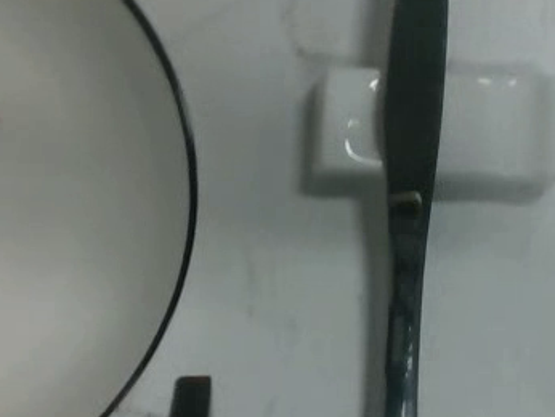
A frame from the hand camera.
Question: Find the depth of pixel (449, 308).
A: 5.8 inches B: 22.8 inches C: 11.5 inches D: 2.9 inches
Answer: C

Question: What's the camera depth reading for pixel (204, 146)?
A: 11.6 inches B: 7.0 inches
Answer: A

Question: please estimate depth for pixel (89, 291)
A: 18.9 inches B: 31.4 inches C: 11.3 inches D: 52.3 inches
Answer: C

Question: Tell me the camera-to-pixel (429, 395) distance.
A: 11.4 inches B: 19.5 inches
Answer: A

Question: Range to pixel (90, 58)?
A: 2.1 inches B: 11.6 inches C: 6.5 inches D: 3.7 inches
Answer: B

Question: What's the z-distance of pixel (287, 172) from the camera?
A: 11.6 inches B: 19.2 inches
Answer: A

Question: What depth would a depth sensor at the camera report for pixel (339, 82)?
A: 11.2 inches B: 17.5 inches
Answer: A

